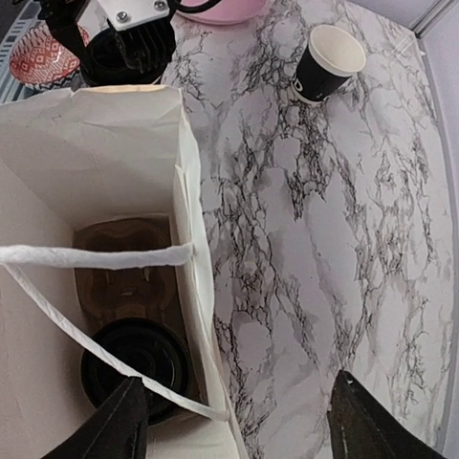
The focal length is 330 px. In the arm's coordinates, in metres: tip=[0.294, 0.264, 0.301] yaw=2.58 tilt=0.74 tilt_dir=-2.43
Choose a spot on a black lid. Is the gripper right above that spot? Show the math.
Black lid: pixel (144, 344)
Going straight down, the gripper lands at: (182, 342)
Gap right in the picture ≈ -0.032 m
Gap up in the picture ≈ -0.002 m
Picture right, in the arm's axes = (cos(yaw), sin(yaw)) = (cos(2.58), sin(2.58)) = (-0.846, 0.533)
Picture up, in the arm's axes = (-sin(yaw), cos(yaw)) = (-0.533, -0.846)
Move = gap right * picture right + gap up * picture up = -0.032 * (-0.846, 0.533) + (-0.002) * (-0.533, -0.846) = (0.028, -0.015) m
New position = tip + move = (0.294, 0.264) + (0.028, -0.015) = (0.322, 0.249) m
Distance to move = sqrt(0.028^2 + (-0.015)^2) = 0.032 m
Lined up (within 0.02 m)? 0.032 >= 0.02, so no
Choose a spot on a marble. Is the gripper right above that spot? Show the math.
Marble: pixel (325, 200)
Going straight down, the gripper lands at: (182, 342)
Gap right in the picture ≈ 0.207 m
Gap up in the picture ≈ 0.176 m
Picture right, in the arm's axes = (cos(yaw), sin(yaw)) = (cos(2.58), sin(2.58)) = (-0.846, 0.533)
Picture up, in the arm's axes = (-sin(yaw), cos(yaw)) = (-0.533, -0.846)
Move = gap right * picture right + gap up * picture up = 0.207 * (-0.846, 0.533) + 0.176 * (-0.533, -0.846) = (-0.269, -0.039) m
New position = tip + move = (0.294, 0.264) + (-0.269, -0.039) = (0.025, 0.225) m
Distance to move = sqrt((-0.269)^2 + (-0.039)^2) = 0.272 m
Lined up (within 0.02 m)? 0.272 >= 0.02, so no
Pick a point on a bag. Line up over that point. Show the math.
Bag: pixel (55, 163)
Going straight down, the gripper lands at: (182, 342)
Gap right in the picture ≈ -0.093 m
Gap up in the picture ≈ 0.113 m
Picture right, in the arm's axes = (cos(yaw), sin(yaw)) = (cos(2.58), sin(2.58)) = (-0.846, 0.533)
Picture up, in the arm's axes = (-sin(yaw), cos(yaw)) = (-0.533, -0.846)
Move = gap right * picture right + gap up * picture up = -0.093 * (-0.846, 0.533) + 0.113 * (-0.533, -0.846) = (0.018, -0.145) m
New position = tip + move = (0.294, 0.264) + (0.018, -0.145) = (0.312, 0.119) m
Distance to move = sqrt(0.018^2 + (-0.145)^2) = 0.146 m
Lined up to begin with (within 0.02 m)? 0.146 >= 0.02, so no
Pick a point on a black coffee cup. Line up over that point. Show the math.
Black coffee cup: pixel (334, 56)
Going straight down, the gripper lands at: (182, 342)
Gap right in the picture ≈ 0.187 m
Gap up in the picture ≈ 0.348 m
Picture right, in the arm's axes = (cos(yaw), sin(yaw)) = (cos(2.58), sin(2.58)) = (-0.846, 0.533)
Picture up, in the arm's axes = (-sin(yaw), cos(yaw)) = (-0.533, -0.846)
Move = gap right * picture right + gap up * picture up = 0.187 * (-0.846, 0.533) + 0.348 * (-0.533, -0.846) = (-0.344, -0.195) m
New position = tip + move = (0.294, 0.264) + (-0.344, -0.195) = (-0.050, 0.069) m
Distance to move = sqrt((-0.344)^2 + (-0.195)^2) = 0.395 m
Lined up to begin with (within 0.02 m)? 0.395 >= 0.02, so no
